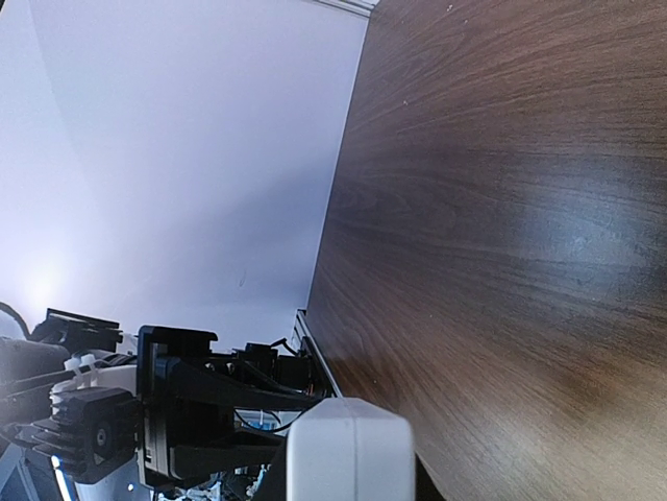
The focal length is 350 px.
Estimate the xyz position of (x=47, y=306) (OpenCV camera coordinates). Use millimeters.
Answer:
(-688, 137, 630)

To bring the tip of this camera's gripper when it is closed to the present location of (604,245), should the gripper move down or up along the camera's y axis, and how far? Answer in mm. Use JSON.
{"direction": "up", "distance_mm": 56}

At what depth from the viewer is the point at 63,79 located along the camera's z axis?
1.811 feet

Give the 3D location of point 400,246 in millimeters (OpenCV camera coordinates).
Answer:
(70, -2, 393)

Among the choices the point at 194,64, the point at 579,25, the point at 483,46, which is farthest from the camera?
the point at 194,64

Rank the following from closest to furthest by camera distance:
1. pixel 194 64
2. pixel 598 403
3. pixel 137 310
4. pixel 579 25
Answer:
pixel 598 403 → pixel 579 25 → pixel 194 64 → pixel 137 310

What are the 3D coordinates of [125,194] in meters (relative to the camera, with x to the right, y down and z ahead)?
(-0.450, -0.114, 0.650)

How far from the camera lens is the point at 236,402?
160 millimetres

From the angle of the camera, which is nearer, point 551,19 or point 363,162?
point 551,19

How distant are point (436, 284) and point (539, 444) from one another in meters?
0.173

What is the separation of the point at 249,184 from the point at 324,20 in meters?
0.416

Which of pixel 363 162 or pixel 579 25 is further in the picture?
pixel 363 162

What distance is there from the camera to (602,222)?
15.9 centimetres

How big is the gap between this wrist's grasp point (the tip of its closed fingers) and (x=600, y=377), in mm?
147

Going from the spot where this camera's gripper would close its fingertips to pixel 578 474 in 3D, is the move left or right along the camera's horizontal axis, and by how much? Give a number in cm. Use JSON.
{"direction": "right", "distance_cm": 13.1}

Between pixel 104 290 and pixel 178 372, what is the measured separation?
0.673m

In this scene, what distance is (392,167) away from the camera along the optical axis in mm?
447

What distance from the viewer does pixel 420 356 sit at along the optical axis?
0.315m

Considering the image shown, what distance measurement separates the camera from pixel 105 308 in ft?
2.220

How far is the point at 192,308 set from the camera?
0.735 meters

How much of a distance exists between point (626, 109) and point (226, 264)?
72.8 cm

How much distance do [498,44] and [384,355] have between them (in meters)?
0.341

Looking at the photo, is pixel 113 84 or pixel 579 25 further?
pixel 113 84

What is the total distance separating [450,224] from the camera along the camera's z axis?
1.005ft

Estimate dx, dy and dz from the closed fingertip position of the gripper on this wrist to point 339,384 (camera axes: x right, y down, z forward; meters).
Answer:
(-0.001, 0.147, 0.406)

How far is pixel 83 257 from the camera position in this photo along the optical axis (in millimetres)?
644

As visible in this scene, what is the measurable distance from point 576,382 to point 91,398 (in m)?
0.238
